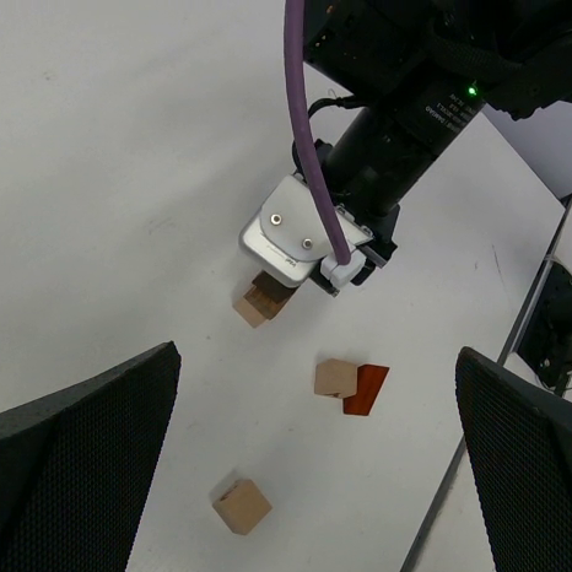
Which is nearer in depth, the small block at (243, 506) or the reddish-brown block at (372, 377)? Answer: The closer one is the small block.
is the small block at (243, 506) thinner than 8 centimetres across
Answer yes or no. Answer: Yes
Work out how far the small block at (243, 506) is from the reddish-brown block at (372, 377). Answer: ~16.6 centimetres
